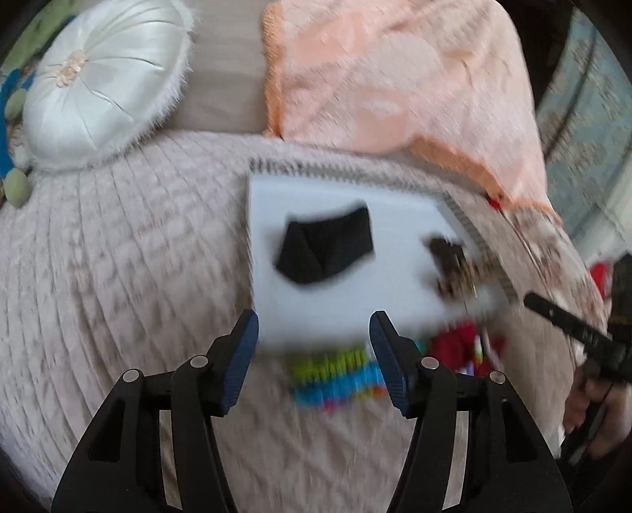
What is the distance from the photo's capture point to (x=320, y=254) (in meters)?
0.19

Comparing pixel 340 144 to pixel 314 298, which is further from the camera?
pixel 340 144

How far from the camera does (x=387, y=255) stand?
0.27m

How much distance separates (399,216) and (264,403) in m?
0.29

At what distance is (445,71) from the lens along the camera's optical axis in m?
0.34

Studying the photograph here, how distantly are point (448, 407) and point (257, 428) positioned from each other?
0.13 metres

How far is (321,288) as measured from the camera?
21.7 centimetres

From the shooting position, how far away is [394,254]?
27.1 centimetres

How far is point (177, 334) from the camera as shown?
0.520 feet

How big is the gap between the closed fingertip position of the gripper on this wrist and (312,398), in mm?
54

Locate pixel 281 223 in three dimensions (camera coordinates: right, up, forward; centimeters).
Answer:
(-3.3, 3.8, 25.7)

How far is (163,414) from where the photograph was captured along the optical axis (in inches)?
4.58

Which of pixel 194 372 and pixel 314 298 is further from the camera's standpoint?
pixel 314 298

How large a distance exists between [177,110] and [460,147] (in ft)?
1.99

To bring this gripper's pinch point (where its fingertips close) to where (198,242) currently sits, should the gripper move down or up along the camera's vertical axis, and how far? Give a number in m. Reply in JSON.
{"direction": "up", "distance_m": 0.051}

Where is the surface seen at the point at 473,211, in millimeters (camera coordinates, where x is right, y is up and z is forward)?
(349, 103, 441)

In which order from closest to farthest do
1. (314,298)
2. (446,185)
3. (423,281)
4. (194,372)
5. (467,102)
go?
1. (194,372)
2. (314,298)
3. (423,281)
4. (467,102)
5. (446,185)

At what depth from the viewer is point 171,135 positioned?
35.8 cm

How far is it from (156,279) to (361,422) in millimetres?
205

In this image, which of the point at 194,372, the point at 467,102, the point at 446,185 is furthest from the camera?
the point at 446,185

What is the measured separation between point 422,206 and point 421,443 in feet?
1.25

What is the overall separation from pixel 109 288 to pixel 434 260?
0.36 meters

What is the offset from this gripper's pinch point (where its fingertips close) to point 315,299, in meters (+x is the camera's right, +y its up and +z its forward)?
(0.002, 0.000, 0.078)

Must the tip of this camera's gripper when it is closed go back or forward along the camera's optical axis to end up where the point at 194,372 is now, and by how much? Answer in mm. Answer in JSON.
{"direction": "back", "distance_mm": 63}

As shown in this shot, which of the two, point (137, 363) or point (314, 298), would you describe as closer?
point (137, 363)

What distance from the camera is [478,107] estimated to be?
37.0cm

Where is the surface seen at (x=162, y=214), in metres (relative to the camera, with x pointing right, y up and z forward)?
(-0.167, 0.050, 0.232)
